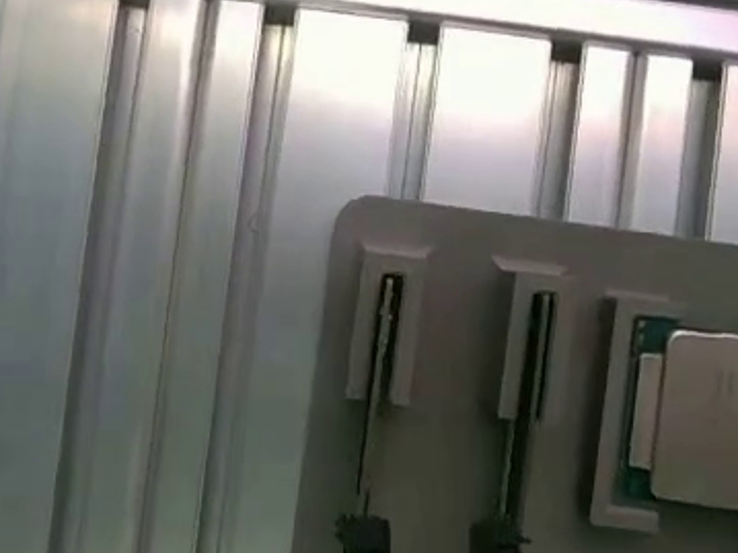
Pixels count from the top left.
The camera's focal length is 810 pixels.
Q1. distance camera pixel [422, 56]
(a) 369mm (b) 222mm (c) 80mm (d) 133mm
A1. b

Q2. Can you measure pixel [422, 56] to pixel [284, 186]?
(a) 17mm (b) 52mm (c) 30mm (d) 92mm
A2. b

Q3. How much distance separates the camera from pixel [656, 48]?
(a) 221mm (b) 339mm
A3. a

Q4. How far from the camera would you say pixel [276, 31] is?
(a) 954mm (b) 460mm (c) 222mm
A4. c

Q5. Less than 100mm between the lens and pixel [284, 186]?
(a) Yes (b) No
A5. b

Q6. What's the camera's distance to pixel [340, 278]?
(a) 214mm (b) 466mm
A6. a

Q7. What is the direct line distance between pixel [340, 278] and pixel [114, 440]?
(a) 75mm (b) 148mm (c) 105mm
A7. a

